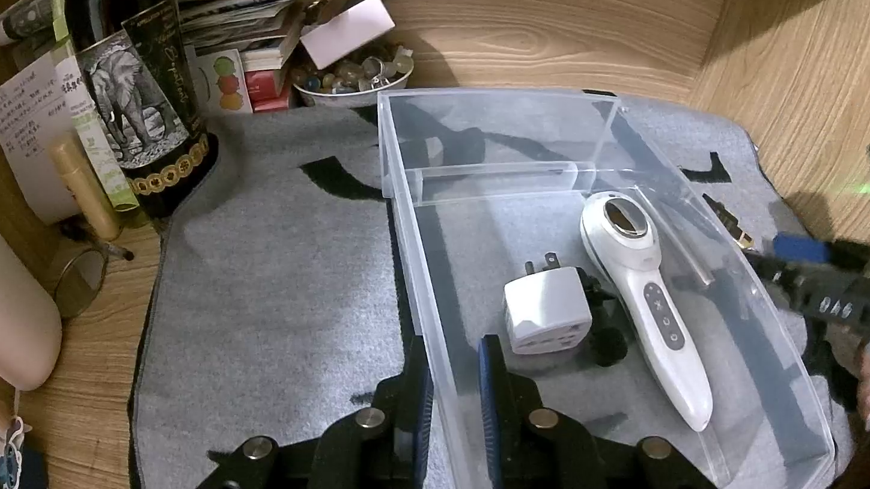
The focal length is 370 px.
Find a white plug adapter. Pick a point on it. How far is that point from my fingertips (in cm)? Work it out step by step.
Where the fingertips would meet: at (456, 350), depth ≈ 13.1 cm
White plug adapter: at (547, 311), depth ≈ 15.5 cm
Forward = object depth − fingertip depth = 15.5 − 13.1 = 2.4 cm
Right of the fingertips ≈ 4.0 cm
Down from the fingertips ≈ -1.0 cm
Distance = √(forward² + right² + down²) = √(2.4² + 4.0² + (-1.0)²) = 4.8 cm
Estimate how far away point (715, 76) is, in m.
0.37
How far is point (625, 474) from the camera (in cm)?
6.2
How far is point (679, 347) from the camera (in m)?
0.17
